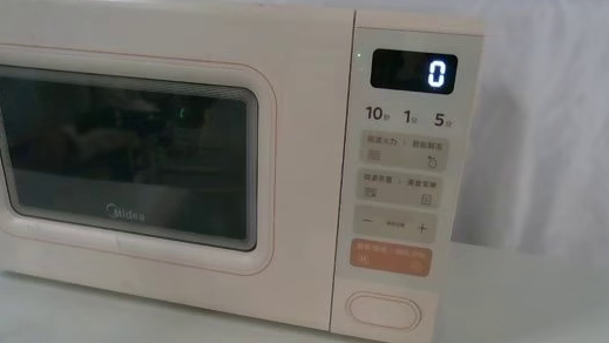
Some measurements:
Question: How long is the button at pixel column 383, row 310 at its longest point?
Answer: Best guess, 5.7 centimetres.

